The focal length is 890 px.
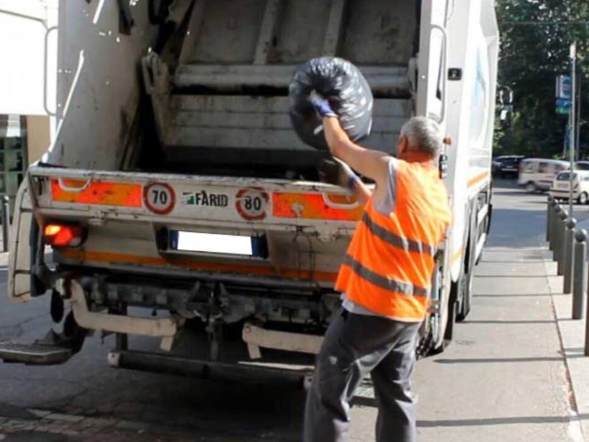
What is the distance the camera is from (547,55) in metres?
47.9

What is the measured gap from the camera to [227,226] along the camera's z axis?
4.91 metres

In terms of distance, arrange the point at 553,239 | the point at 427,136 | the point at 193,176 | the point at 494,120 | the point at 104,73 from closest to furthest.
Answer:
the point at 427,136 < the point at 193,176 < the point at 104,73 < the point at 494,120 < the point at 553,239

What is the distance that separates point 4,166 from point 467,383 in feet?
49.4

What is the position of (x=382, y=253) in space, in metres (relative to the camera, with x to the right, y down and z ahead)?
(0.40, 0.15, 3.99)

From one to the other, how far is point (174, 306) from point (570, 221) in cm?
714

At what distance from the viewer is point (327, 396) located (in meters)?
4.06

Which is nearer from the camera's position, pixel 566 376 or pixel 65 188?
pixel 65 188

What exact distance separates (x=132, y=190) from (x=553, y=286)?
769 centimetres

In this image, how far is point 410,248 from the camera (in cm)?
401

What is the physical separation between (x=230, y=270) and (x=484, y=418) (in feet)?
6.58

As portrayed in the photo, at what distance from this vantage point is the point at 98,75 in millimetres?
5987

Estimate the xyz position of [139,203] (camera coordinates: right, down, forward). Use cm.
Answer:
(-88, -10, 501)

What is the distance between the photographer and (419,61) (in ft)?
16.6

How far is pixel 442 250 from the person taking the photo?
5130 mm

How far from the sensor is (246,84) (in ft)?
21.5

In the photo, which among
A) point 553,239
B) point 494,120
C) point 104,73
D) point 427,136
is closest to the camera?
point 427,136

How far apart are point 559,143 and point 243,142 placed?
153ft

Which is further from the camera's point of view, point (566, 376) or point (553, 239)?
point (553, 239)

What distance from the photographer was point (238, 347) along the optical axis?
238 inches

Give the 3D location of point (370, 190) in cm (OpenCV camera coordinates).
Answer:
(39, -16, 458)

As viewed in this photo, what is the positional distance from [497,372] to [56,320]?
342cm
